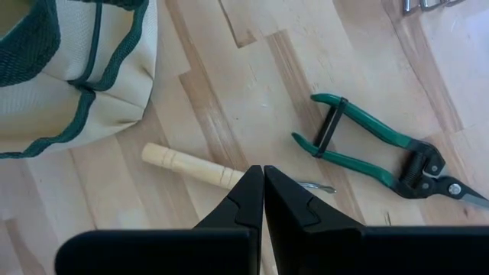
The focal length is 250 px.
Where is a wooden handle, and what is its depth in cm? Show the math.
Position in the image: (209, 172)
Edges: (189, 175), (194, 157)
Size in pixels = √((194 − 189)² + (175 − 157)²) = 19 px
Real size ≈ 1.5 cm
Depth = focal length × real size / size in pixels = 250 × 1.5 / 19 = 19.7 cm
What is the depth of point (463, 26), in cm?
20.0
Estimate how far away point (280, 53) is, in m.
0.211
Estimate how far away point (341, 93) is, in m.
0.208
